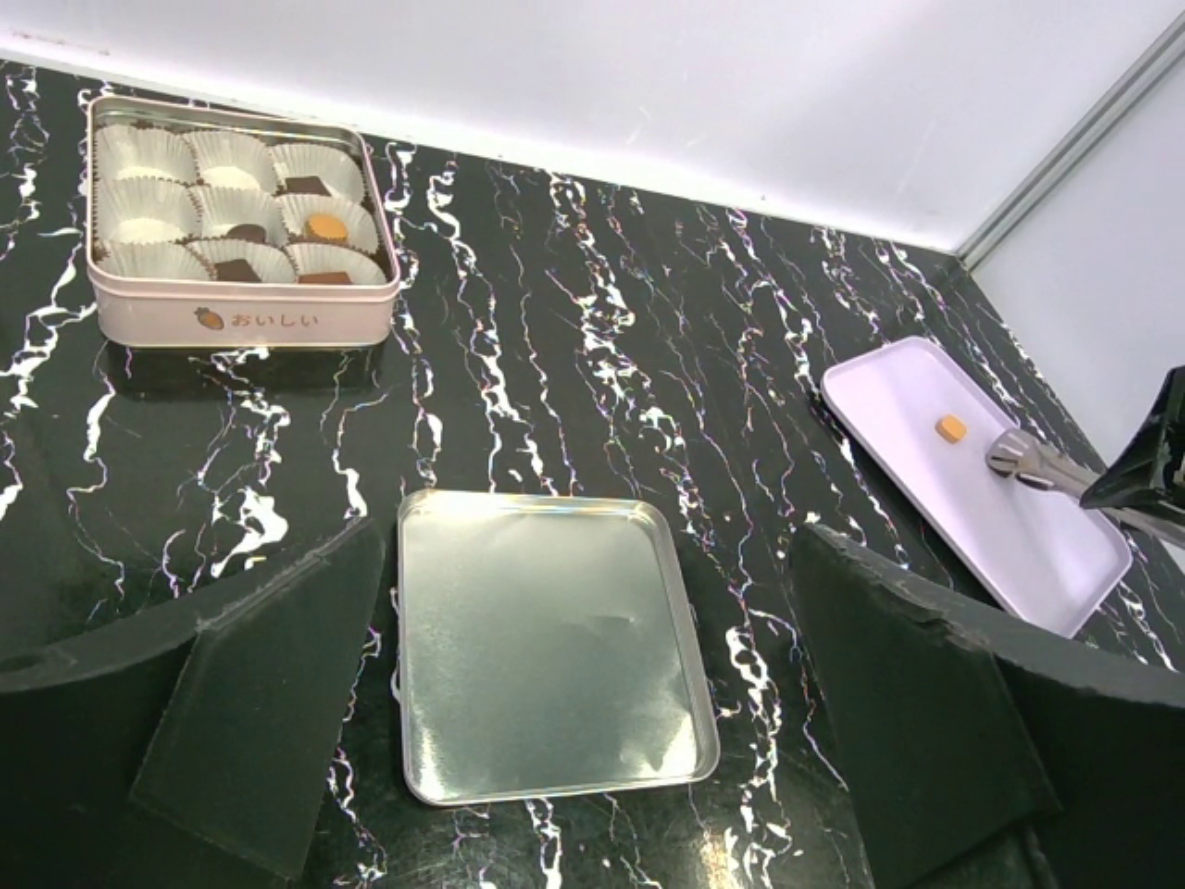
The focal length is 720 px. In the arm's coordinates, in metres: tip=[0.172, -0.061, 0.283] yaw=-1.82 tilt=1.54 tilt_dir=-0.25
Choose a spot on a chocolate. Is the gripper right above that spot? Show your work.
Chocolate: at (236, 269)
Going straight down, the gripper lands at: (392, 820)
Offset right in the picture ≈ -0.168 m
Offset up in the picture ≈ 0.318 m
Picture right, in the arm's axes = (cos(yaw), sin(yaw)) = (cos(-1.82), sin(-1.82)) = (-0.247, -0.969)
Picture up, in the arm's axes = (-sin(yaw), cos(yaw)) = (0.969, -0.247)
Move = offset right × picture right + offset up × picture up = -0.168 × (-0.247, -0.969) + 0.318 × (0.969, -0.247) = (0.350, 0.084) m
Goal = tip + move = (0.172, -0.061) + (0.350, 0.084) = (0.522, 0.023) m
Distance to move = √(0.350² + 0.084²) = 0.360 m
Lined up (within 0.02 m)? 0.360 ≥ 0.02, so no
